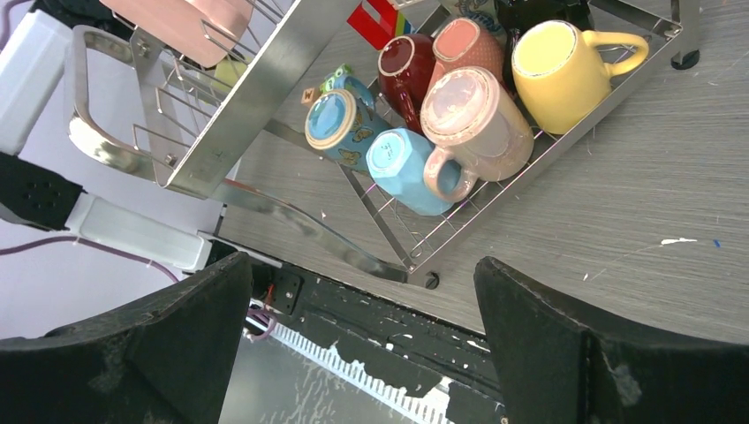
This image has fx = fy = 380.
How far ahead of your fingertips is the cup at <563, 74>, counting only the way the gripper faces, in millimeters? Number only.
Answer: 230
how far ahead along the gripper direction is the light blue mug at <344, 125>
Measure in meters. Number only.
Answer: 0.302
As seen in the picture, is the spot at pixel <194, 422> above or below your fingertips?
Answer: Below
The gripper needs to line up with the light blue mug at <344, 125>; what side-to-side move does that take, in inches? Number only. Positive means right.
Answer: -1.0
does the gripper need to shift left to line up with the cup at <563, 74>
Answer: No
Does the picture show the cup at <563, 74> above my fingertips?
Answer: Yes
